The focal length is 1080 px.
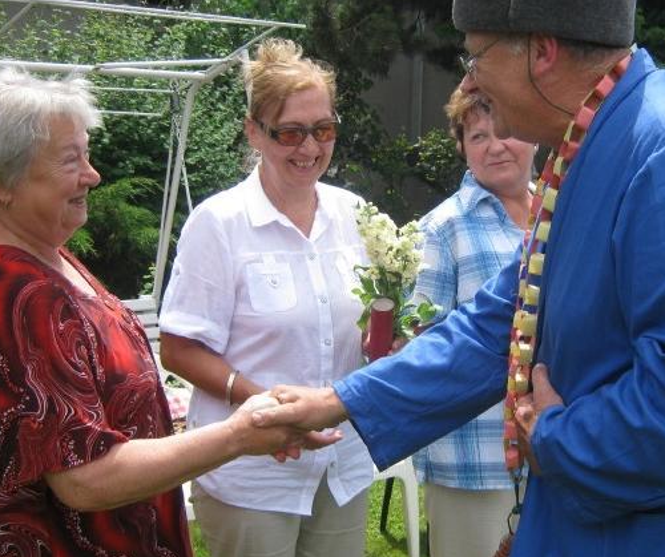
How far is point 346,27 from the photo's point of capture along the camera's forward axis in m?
10.5

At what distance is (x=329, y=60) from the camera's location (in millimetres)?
10557

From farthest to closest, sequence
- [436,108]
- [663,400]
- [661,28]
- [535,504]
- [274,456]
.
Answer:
[436,108], [661,28], [274,456], [535,504], [663,400]

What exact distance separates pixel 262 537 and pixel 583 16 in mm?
1974

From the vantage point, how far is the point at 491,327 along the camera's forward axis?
269 cm

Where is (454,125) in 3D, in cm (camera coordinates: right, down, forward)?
(46, -58, 410)

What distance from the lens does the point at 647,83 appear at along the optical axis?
2.06 m

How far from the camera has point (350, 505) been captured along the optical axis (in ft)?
11.8

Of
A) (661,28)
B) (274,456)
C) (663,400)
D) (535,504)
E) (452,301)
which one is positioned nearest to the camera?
(663,400)

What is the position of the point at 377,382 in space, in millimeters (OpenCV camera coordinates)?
(108, 252, 2615)

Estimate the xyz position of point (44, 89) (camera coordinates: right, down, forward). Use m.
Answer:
(-0.71, -0.47, 2.67)

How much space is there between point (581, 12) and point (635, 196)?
1.33 feet

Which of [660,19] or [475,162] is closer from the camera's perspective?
[475,162]

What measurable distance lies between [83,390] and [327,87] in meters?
1.63

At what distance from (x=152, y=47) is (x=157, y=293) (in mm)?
4844

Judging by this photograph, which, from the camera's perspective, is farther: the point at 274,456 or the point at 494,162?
the point at 494,162

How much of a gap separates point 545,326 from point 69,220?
1254 millimetres

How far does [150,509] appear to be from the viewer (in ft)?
9.14

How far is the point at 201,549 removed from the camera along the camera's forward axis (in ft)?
19.4

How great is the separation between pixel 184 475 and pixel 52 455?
329mm

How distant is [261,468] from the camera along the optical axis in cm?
338

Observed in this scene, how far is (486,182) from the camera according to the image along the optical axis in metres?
3.91

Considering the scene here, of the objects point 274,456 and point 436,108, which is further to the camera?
point 436,108
